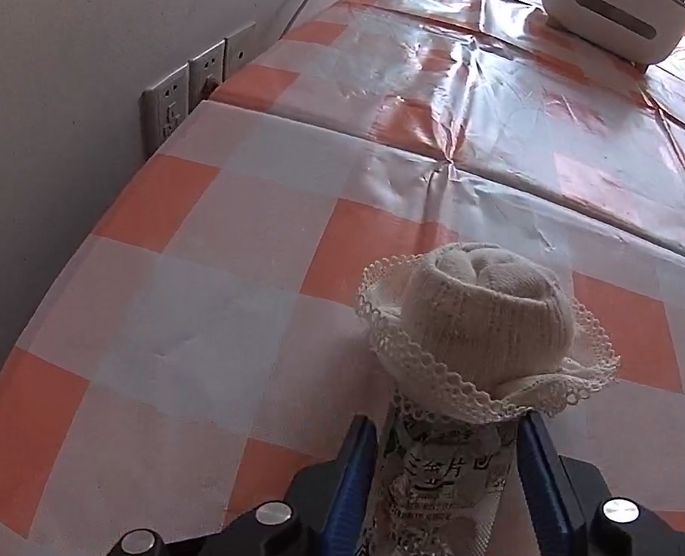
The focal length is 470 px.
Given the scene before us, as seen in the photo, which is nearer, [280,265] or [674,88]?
[280,265]

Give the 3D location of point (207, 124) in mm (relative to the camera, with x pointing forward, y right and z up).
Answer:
(228, -74, 80)

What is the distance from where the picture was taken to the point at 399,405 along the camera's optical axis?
0.421 ft

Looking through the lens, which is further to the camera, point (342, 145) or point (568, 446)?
point (342, 145)

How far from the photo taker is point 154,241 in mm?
173

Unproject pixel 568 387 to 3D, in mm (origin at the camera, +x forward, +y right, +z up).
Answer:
(115, 62, -30)

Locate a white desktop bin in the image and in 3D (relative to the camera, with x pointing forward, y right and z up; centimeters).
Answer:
(613, 0), at (42.2, 30.6, 35.3)

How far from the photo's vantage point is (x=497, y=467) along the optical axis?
0.374ft

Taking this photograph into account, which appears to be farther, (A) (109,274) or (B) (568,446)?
(A) (109,274)

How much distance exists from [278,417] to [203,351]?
0.034 meters

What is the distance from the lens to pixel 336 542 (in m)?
0.074

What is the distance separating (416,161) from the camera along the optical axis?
0.231 meters

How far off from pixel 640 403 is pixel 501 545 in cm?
8.7

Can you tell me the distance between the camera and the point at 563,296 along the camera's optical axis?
12.2 centimetres

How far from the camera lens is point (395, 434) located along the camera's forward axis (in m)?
0.124

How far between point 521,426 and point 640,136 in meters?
0.335

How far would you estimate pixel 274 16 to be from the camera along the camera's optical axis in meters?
0.656

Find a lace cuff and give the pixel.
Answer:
(493, 324)

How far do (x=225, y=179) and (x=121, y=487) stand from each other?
135mm

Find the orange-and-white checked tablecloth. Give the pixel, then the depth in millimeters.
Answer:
[221,219], 185 millimeters
